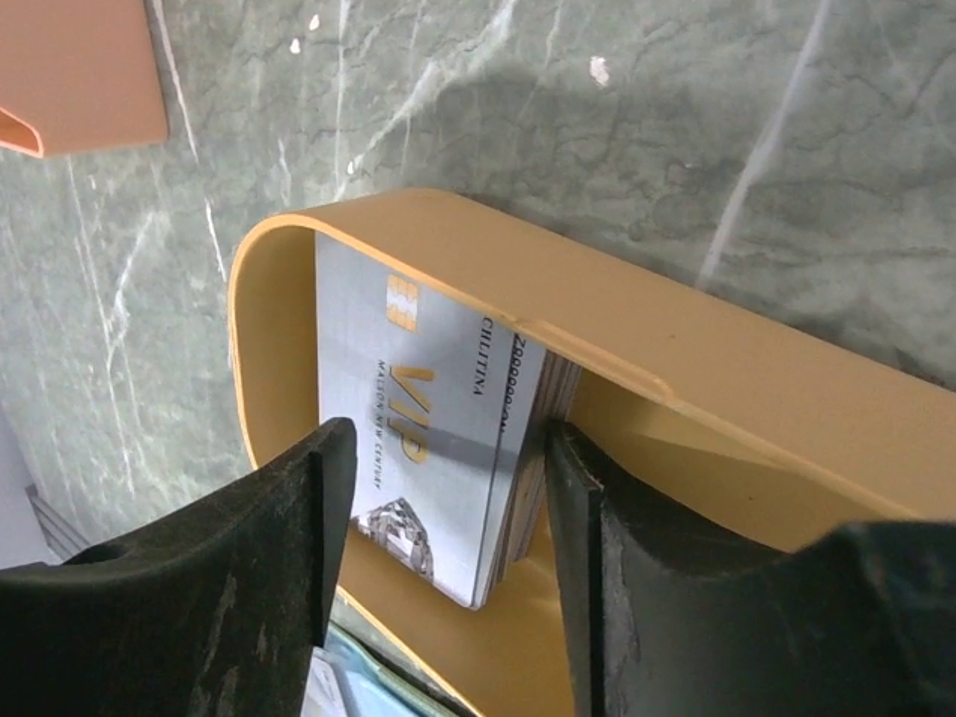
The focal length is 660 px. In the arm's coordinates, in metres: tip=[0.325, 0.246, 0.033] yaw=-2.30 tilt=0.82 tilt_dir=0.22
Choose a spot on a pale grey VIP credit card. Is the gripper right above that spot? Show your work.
Pale grey VIP credit card: pixel (413, 351)
Where the gripper would land: (450, 434)
Error right in the image ≈ -0.004 m
Error up in the image ≈ 0.022 m
Image right, in the arm's axes = (cos(yaw), sin(yaw)) = (cos(-2.30), sin(-2.30)) = (-0.666, -0.746)
Image up, in the arm's axes = (-sin(yaw), cos(yaw)) = (0.746, -0.666)
Move = error right × image right + error up × image up = -0.004 × (-0.666, -0.746) + 0.022 × (0.746, -0.666) = (0.019, -0.012) m
New position = tip + move = (0.325, 0.246) + (0.019, -0.012) = (0.344, 0.234) m
Distance to move = √(0.019² + (-0.012)²) = 0.022 m
Lined up (within 0.02 m)? 0.022 ≥ 0.02, so no
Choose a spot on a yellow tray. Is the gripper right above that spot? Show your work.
Yellow tray: pixel (785, 434)
Where the gripper would land: (450, 434)
Error right in the image ≈ 0.071 m
Error up in the image ≈ 0.034 m
Image right, in the arm's axes = (cos(yaw), sin(yaw)) = (cos(-2.30), sin(-2.30)) = (-0.666, -0.746)
Image up, in the arm's axes = (-sin(yaw), cos(yaw)) = (0.746, -0.666)
Move = error right × image right + error up × image up = 0.071 × (-0.666, -0.746) + 0.034 × (0.746, -0.666) = (-0.022, -0.076) m
New position = tip + move = (0.325, 0.246) + (-0.022, -0.076) = (0.303, 0.170) m
Distance to move = √((-0.022)² + (-0.076)²) = 0.079 m
Lined up (within 0.02 m)? 0.079 ≥ 0.02, so no
